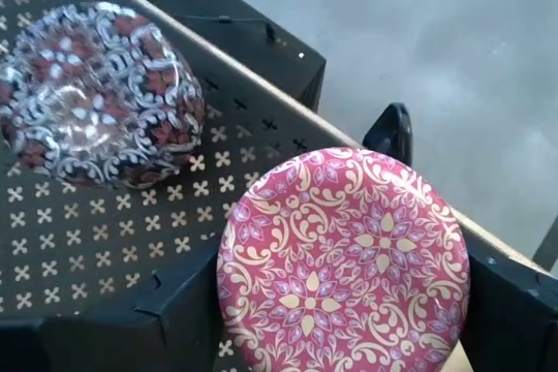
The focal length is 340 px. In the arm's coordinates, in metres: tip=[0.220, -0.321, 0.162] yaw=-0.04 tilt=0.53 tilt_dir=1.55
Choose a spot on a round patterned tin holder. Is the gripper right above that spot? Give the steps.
Round patterned tin holder: pixel (344, 262)
Going straight down, the gripper lands at: (340, 243)
Gap right in the image ≈ -0.002 m
Gap up in the image ≈ -0.005 m
Image right, in the arm's axes = (cos(yaw), sin(yaw)) = (cos(-0.04), sin(-0.04)) = (0.999, -0.040)
Image up, in the arm's axes = (-sin(yaw), cos(yaw)) = (0.040, 0.999)
Move = gap right · image right + gap up · image up = -0.002 · (0.999, -0.040) + (-0.005) · (0.040, 0.999) = (-0.002, -0.005) m
Goal = tip + move = (0.220, -0.321) + (-0.002, -0.005) = (0.218, -0.326) m
Distance to move = √((-0.002)² + (-0.005)²) = 0.005 m
Lined up (within 0.02 m)? 0.005 < 0.02, so yes
